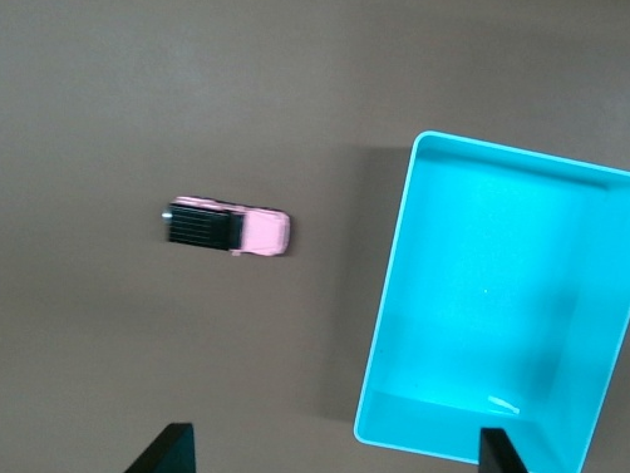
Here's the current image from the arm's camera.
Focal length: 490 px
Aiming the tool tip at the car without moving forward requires 14.3 cm left and 4.9 cm up.
